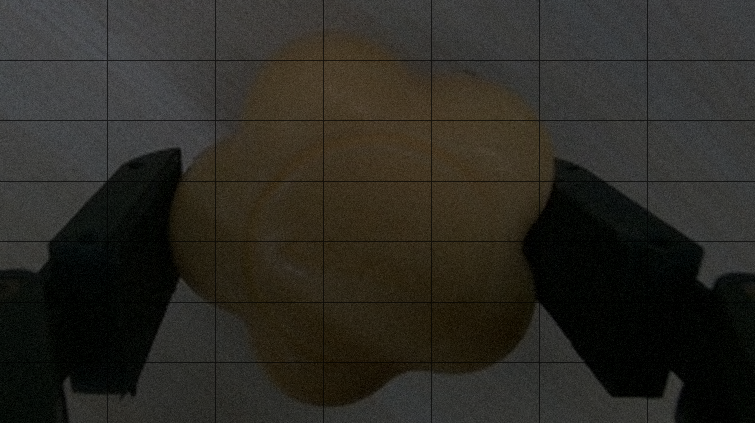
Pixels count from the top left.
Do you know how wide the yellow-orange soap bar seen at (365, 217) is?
5.8 cm

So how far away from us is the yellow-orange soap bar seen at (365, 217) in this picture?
7.3 cm

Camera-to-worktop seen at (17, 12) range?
13.2 cm

